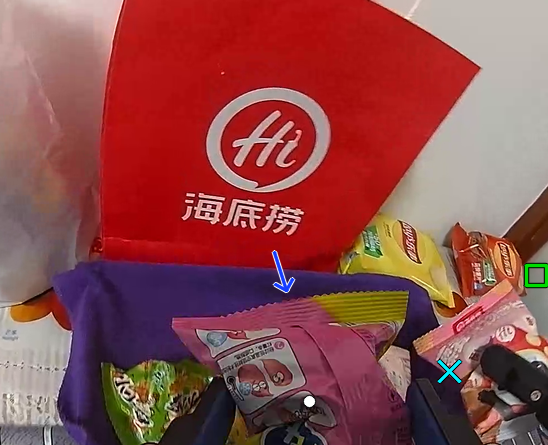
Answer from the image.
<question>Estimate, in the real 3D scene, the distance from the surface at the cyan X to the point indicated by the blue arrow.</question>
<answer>6.9 inches</answer>
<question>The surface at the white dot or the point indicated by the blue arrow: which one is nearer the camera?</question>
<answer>the surface at the white dot</answer>
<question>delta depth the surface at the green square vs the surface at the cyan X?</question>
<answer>15.0 inches</answer>
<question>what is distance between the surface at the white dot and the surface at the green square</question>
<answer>27.2 inches</answer>
